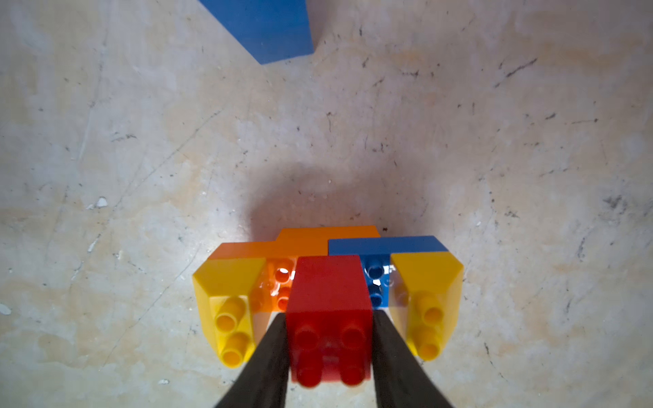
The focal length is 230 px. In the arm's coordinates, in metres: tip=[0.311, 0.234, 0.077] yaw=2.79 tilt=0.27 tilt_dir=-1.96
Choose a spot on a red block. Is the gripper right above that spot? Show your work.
Red block: at (330, 305)
Going straight down, the gripper lands at: (330, 330)
Error right in the image ≈ 0.000 m
Error up in the image ≈ 0.018 m
Image right, in the arm's axes = (cos(yaw), sin(yaw)) = (cos(2.79), sin(2.79)) = (-0.939, 0.344)
Image up, in the arm's axes = (-sin(yaw), cos(yaw)) = (-0.344, -0.939)
Move = error right · image right + error up · image up = 0.000 · (-0.939, 0.344) + 0.018 · (-0.344, -0.939) = (-0.006, -0.017) m
Goal = tip + move = (0.311, 0.234) + (-0.006, -0.017) = (0.305, 0.217) m
Distance to move = √((-0.006)² + (-0.017)²) = 0.018 m
Lined up (within 0.02 m)? 0.018 < 0.02, so yes
